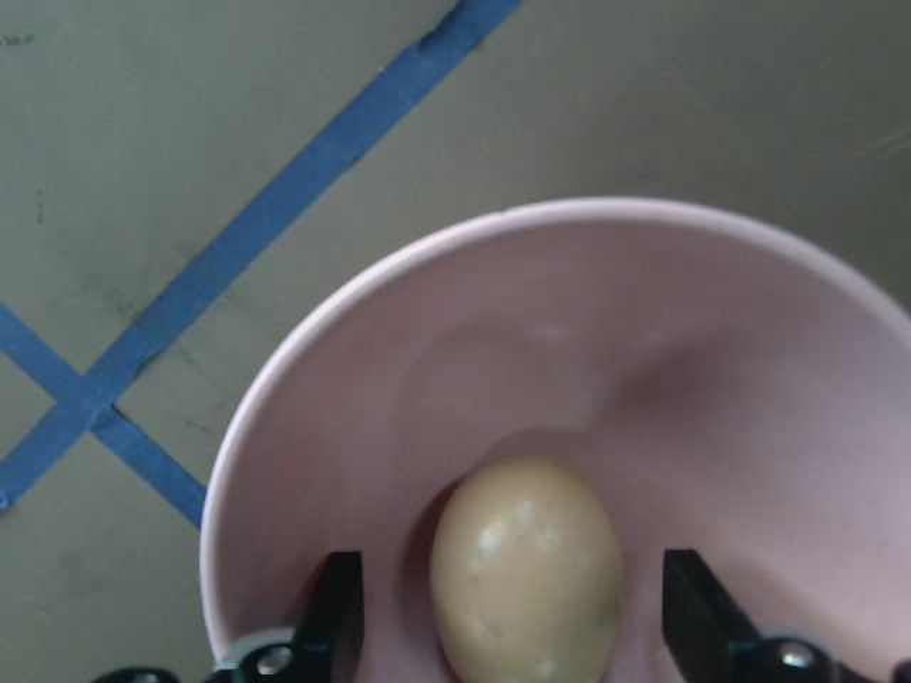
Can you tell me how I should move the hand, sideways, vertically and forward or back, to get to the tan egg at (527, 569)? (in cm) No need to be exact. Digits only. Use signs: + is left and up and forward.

(+0, +2, -3)

